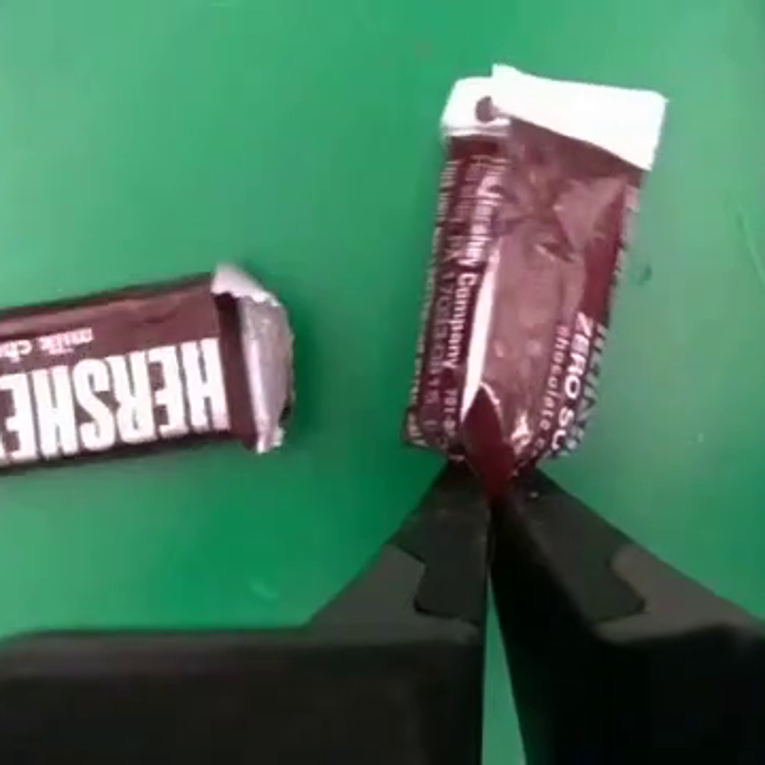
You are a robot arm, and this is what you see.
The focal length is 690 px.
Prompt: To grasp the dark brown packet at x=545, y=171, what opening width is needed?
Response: Around 1.0 in

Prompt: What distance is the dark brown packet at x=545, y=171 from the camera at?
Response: Around 3.8 in

